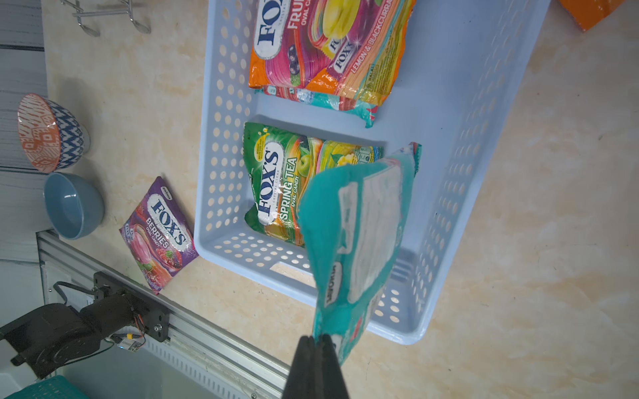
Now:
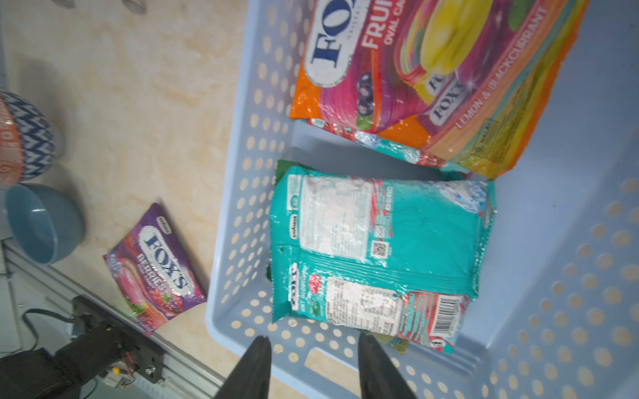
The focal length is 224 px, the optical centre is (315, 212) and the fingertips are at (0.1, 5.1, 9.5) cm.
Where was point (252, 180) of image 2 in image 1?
[222, 145]
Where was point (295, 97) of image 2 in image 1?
[250, 70]
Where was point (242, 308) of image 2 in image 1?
[225, 239]
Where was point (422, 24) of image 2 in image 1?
[321, 9]
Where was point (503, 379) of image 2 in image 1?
[423, 272]
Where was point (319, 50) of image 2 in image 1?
[262, 35]
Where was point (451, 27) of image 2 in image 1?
[339, 7]
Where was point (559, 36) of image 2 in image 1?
[407, 5]
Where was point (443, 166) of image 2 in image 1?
[355, 106]
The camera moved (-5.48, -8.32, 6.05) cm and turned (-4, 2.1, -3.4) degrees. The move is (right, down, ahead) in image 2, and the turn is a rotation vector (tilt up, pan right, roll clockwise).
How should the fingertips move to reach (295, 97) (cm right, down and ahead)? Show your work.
Match in image 1: (250, 70)
Lens distortion: small, but non-square pixels can throw off triangulation
Depth ≈ 16.9 cm
Right of the camera ≈ -1.5 cm
Down from the camera ≈ -8.1 cm
From the fingertips = (right, down, depth) - fingertips = (-1.5, -8.1, 16.9) - (0.1, 5.1, 9.5) = (-1.6, -13.2, 7.4) cm
Between the fingers? no
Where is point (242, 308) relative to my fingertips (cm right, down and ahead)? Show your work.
Match in image 1: (225, 239)
Lens distortion: small
With the camera's turn undone = (225, 239) rotated by (4, -2.1, 3.4) degrees = (215, 218)
Shift in y = 218 - 308 = -90 px
Pixels from centre = 218 - 212 = 6 px
Depth = (focal length × move down - pixels from centre × move ahead) / shift = (224 × (-8.32) - 6 × 6.05) / (-90) = (-1863.68 - 36.3) / (-90) = -1899.98 / (-90) = 21.1 cm
Right of the camera ≈ -6.8 cm
Down from the camera ≈ 8.4 cm
From the fingertips = (right, down, depth) - fingertips = (-6.8, 8.4, 21.1) - (0.1, 5.1, 9.5) = (-6.9, 3.3, 11.6) cm
Between the fingers? no
